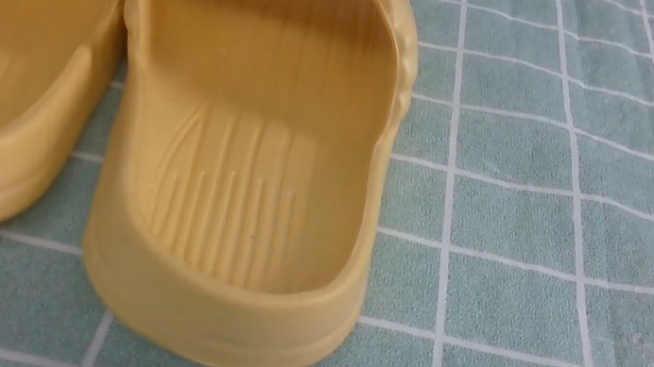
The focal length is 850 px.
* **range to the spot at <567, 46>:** 396 millimetres
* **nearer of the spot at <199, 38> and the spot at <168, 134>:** the spot at <168, 134>
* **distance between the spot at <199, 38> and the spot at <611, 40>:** 204 millimetres
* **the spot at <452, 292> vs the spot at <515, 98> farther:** the spot at <515, 98>
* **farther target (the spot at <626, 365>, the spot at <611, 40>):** the spot at <611, 40>
